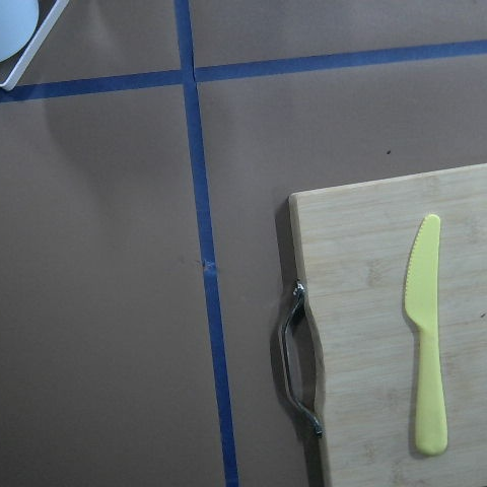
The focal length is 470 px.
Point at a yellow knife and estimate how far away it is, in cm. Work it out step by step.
Pixel: (426, 335)
Endpoints: (421, 222), (429, 455)
Apparent span = sqrt((429 - 421)^2 + (455 - 222)^2) = 233 px
Physical span ≈ 17.0 cm
Depth = focal length * physical span / apparent span = 470 * 17.0 / 233 = 34.3 cm
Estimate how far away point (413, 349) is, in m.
0.34
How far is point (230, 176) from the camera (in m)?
0.33
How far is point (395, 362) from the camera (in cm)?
33.7
